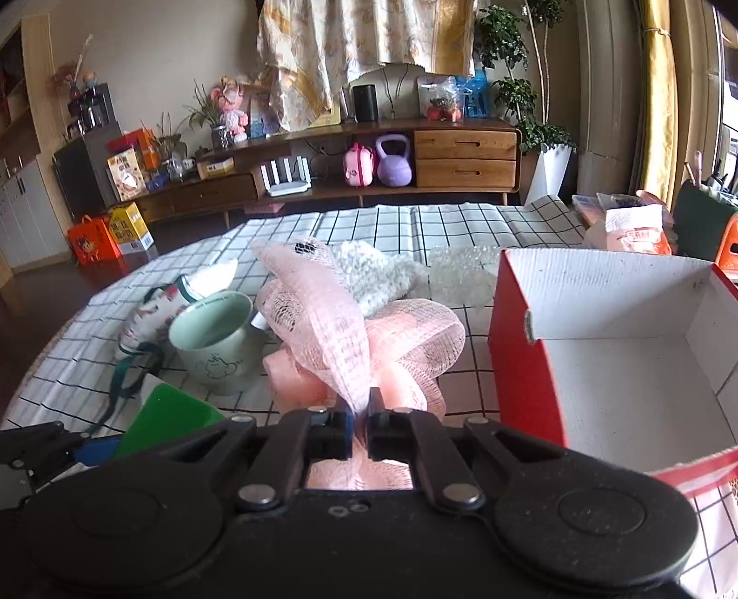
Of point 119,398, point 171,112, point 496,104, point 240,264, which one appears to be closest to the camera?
point 119,398

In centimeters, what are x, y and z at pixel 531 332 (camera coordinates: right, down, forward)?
(10.7, 2.1, 20.9)

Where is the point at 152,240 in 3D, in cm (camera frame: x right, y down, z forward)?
(-145.6, -41.7, 199.0)

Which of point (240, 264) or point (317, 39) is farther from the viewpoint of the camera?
point (317, 39)

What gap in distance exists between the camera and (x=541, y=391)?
0.576 feet

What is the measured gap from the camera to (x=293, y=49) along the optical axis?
1454mm

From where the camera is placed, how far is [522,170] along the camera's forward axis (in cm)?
156.4

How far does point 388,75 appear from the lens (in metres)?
1.635

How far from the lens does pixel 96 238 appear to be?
1.854 m

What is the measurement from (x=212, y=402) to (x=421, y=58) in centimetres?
177.2

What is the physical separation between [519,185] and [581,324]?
154.7 centimetres

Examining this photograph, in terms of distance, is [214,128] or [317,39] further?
[214,128]

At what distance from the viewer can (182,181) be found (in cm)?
179.2

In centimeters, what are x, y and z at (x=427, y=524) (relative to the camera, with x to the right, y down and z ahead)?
(1.0, 3.7, 4.8)

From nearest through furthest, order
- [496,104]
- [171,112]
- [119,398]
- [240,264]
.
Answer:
[119,398], [240,264], [496,104], [171,112]

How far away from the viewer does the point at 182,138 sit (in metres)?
1.908

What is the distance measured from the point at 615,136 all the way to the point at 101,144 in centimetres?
310.8

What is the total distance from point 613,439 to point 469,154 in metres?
1.566

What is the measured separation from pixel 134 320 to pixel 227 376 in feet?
0.446

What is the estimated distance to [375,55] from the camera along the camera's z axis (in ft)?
4.738

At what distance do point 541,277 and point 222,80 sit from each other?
2121 millimetres

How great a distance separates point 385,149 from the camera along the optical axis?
5.422 feet
